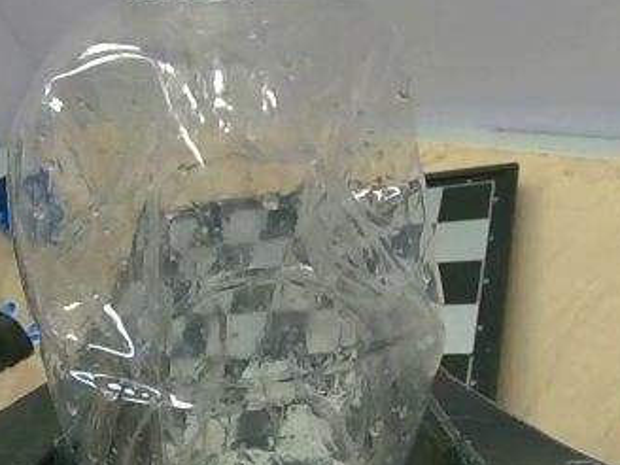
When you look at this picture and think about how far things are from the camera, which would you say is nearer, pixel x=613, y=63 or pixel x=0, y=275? pixel x=613, y=63
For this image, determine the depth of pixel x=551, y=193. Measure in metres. 0.519 m
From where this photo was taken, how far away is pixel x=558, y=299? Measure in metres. 0.457 m
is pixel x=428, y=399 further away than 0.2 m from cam no
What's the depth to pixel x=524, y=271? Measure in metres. 0.480 m
